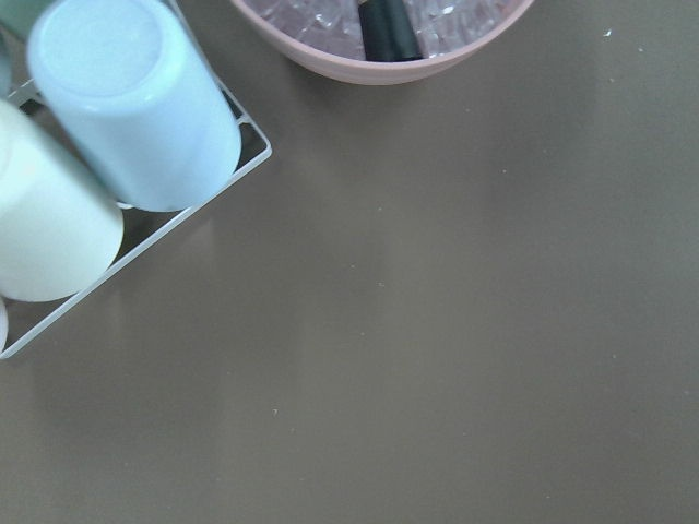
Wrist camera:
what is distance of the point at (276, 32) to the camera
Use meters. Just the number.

0.251

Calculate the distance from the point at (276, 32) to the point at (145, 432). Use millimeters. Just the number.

257

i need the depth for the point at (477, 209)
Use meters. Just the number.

0.349

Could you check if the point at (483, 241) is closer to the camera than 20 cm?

no

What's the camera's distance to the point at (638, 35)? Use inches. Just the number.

14.2

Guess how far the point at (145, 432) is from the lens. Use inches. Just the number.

13.0

